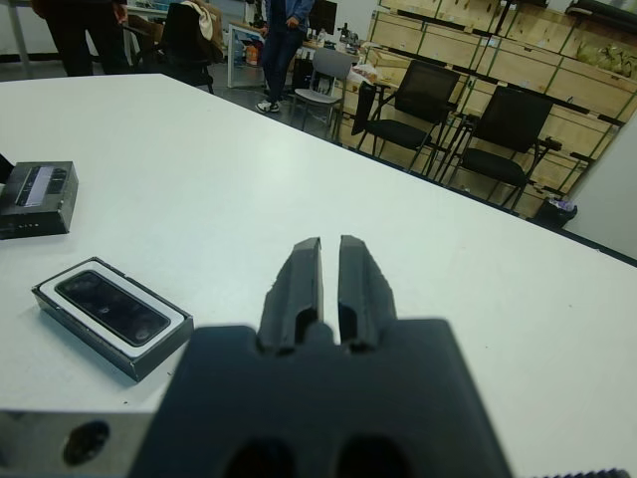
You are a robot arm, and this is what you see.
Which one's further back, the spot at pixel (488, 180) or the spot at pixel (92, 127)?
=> the spot at pixel (488, 180)
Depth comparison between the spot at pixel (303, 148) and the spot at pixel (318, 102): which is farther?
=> the spot at pixel (318, 102)
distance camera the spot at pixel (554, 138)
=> 219 cm
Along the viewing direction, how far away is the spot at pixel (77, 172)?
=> 37 cm
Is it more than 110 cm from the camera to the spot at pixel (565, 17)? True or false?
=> true
